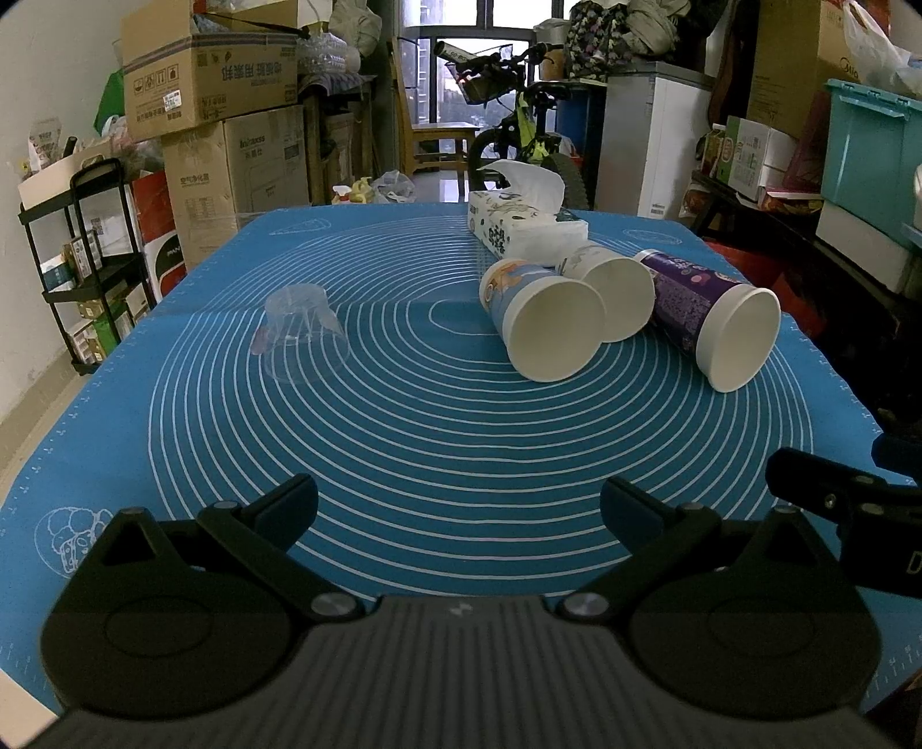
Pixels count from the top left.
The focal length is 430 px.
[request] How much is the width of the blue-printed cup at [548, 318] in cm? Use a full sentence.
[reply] The breadth of the blue-printed cup at [548, 318] is about 6.4 cm.
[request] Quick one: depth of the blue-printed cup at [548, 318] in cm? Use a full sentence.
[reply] From the viewpoint of this photo, the blue-printed cup at [548, 318] is 25.4 cm away.
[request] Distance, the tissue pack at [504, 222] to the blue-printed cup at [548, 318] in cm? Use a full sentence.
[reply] The vector from the tissue pack at [504, 222] to the blue-printed cup at [548, 318] has a length of 18.4 cm.
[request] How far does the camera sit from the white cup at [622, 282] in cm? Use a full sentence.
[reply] The depth of the white cup at [622, 282] is 29.1 cm.
